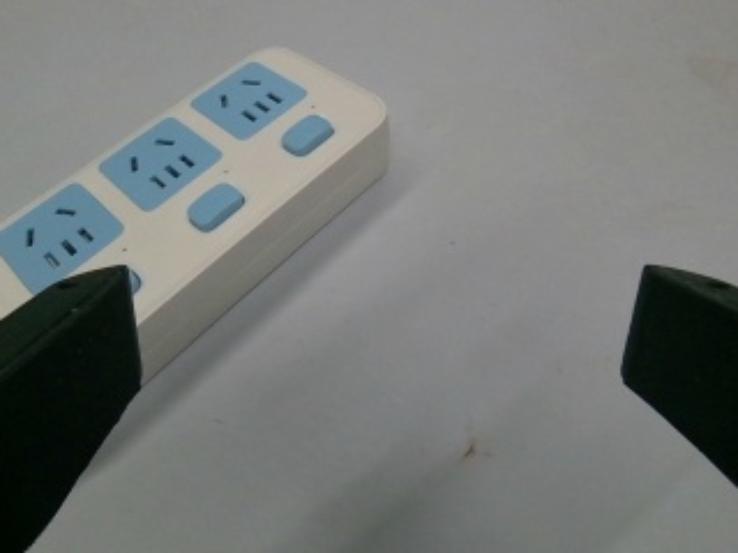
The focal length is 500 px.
Input: What distance is the switch at <215, 208> from the camera at, in cm? Number only. It may not be in the frame, in which case answer "skip".
Output: 16
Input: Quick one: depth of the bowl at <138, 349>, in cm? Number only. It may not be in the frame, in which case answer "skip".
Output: skip
